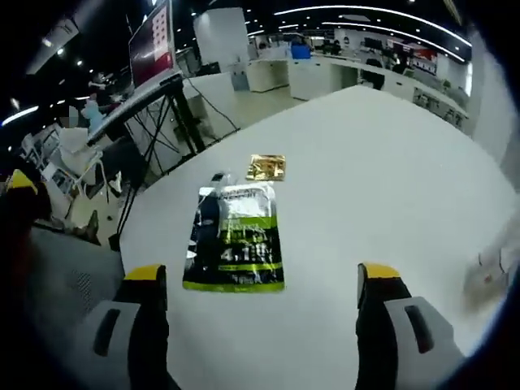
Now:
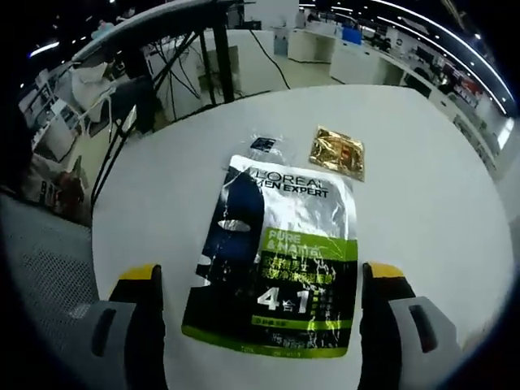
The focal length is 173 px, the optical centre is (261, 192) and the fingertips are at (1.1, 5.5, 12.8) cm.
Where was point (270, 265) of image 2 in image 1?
[225, 237]
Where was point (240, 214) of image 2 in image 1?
[207, 216]
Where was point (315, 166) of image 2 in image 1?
[250, 181]
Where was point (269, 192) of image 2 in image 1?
[221, 202]
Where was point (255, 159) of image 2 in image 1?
[213, 187]
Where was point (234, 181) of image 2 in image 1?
[203, 201]
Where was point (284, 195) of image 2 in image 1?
[230, 201]
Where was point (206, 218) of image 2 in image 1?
[190, 223]
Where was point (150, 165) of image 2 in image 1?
[154, 205]
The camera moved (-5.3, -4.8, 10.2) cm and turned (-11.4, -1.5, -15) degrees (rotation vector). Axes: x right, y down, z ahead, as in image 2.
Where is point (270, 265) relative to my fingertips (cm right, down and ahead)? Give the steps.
Match in image 1: (225, 237)
Lens distortion: small
Corrected for the turn = (225, 237) rotated by (11.4, 1.5, 15) degrees = (225, 192)
Disparity in y = 192 - 265 = -73 px
Pixels from centre = 192 - 192 = 0 px
Depth = (focal length * move down - pixels from centre * move ahead) / disparity = (173 * (-4.8) - 0 * 10.2) / (-73) = (-830.4 - 0) / (-73) = -830.4 / (-73) = 11.4 cm
Right of the camera: about 0.7 cm
Down from the camera: about 5.2 cm
From the fingertips = (right, down, depth) - fingertips = (0.7, 5.2, 11.4) - (1.1, 5.5, 12.8) = (-0.4, -0.3, -1.4) cm
Between the fingers? yes
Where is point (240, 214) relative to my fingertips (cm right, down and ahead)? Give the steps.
Match in image 1: (207, 216)
Lens distortion: small
Corrected for the turn = (207, 216) rotated by (11.4, 1.5, 15) degrees = (212, 168)
Disparity in y = 168 - 214 = -46 px
Pixels from centre = 168 - 192 = -24 px
Depth = (focal length * move down - pixels from centre * move ahead) / disparity = (173 * (-4.8) - (-24) * 10.2) / (-46) = (-830.4 - (-244.8)) / (-46) = -585.6 / (-46) = 12.7 cm
Right of the camera = (x - centre x) * depth / focal length = (240 - 261) * 12.7 / 173 = -1.5 cm
Down from the camera = (y - centre y) * depth / focal length = (214 - 192) * 12.7 / 173 = 1.6 cm
From the fingertips = (right, down, depth) - fingertips = (-1.5, 1.6, 12.7) - (1.1, 5.5, 12.8) = (-2.6, -3.9, -0.1) cm
Between the fingers? no
